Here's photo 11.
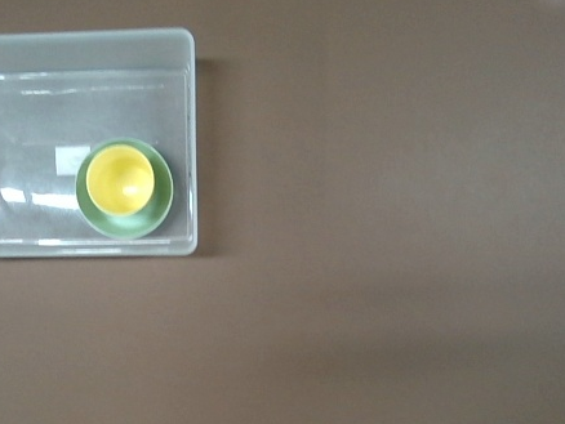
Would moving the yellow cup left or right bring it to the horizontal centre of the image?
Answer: right
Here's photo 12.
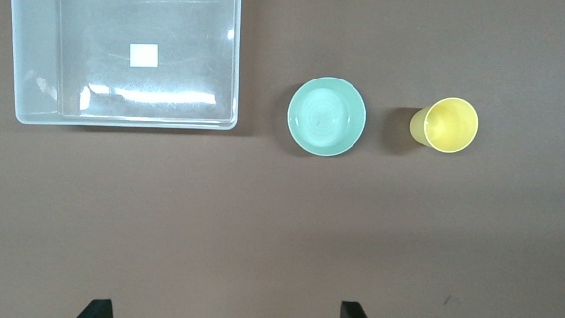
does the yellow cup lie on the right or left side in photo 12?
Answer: right
